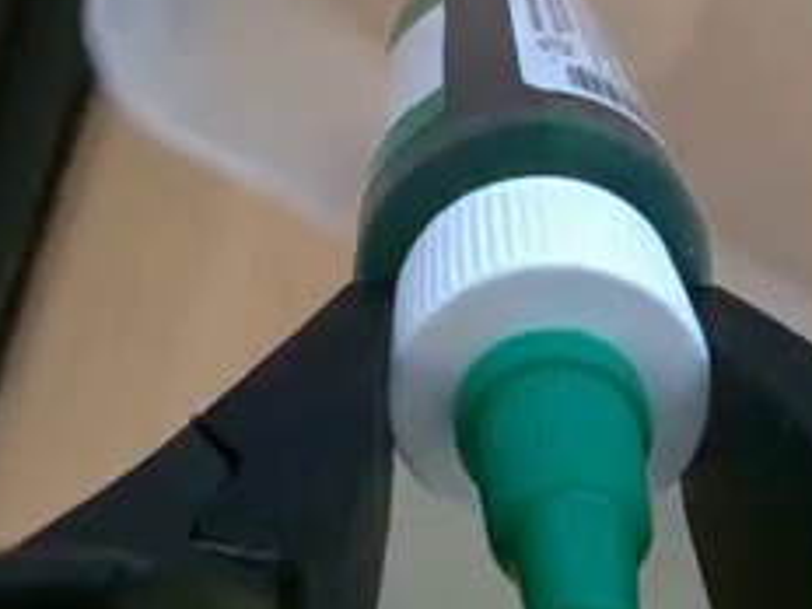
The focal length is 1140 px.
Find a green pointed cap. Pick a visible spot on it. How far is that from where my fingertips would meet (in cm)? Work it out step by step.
Where the fingertips would meet: pixel (528, 336), depth ≈ 11.0 cm
Green pointed cap: pixel (547, 411), depth ≈ 7.8 cm
Forward = object depth - fingertip depth = 7.8 - 11.0 = -3.2 cm
Right of the fingertips ≈ -0.2 cm
Down from the fingertips ≈ 0.0 cm
Straight-line distance = √(forward² + right² + down²) = √((-3.2)² + (-0.2)² + 0.0²) = 3.2 cm
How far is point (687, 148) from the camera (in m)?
0.209
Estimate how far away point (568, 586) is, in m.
0.069
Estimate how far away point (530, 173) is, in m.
0.098
